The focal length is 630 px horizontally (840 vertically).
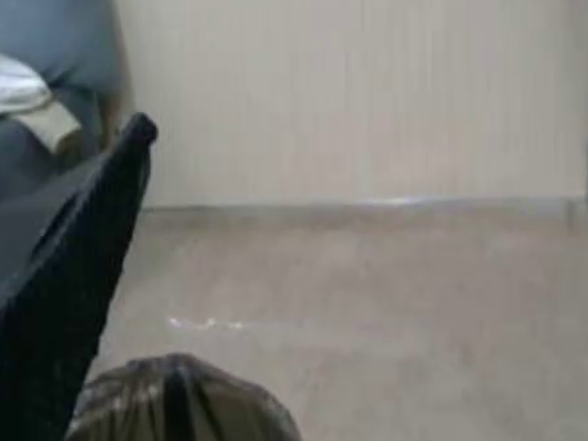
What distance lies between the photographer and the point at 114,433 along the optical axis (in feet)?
1.851

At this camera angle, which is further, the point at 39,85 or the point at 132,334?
the point at 39,85

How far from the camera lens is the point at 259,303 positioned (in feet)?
3.906

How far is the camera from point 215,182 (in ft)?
5.126

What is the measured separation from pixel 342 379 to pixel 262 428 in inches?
18.46

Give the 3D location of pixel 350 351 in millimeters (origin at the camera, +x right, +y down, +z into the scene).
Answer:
(94, 158, 1032)

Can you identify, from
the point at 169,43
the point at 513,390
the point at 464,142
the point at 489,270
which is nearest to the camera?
the point at 513,390

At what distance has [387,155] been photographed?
1.414 meters

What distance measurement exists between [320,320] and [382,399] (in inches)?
8.63

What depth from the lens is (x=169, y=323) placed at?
1.194m

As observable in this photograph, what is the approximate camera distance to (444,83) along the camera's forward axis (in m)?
1.328

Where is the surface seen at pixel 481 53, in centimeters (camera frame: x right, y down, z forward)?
(39.8, -26.5, 128.7)

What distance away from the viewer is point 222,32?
1.446m

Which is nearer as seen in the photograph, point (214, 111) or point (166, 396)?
point (166, 396)

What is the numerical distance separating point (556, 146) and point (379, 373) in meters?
0.615

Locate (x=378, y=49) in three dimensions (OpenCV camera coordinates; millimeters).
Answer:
(186, -279, 1350)

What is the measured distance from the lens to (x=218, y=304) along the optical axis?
1.215m

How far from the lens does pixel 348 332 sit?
3.520 ft

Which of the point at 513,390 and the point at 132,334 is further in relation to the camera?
the point at 132,334

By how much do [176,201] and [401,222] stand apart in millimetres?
577

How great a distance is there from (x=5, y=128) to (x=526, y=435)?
1052 mm

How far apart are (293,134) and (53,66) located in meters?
0.531

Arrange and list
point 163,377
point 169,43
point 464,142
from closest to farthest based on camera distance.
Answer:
point 163,377 → point 464,142 → point 169,43
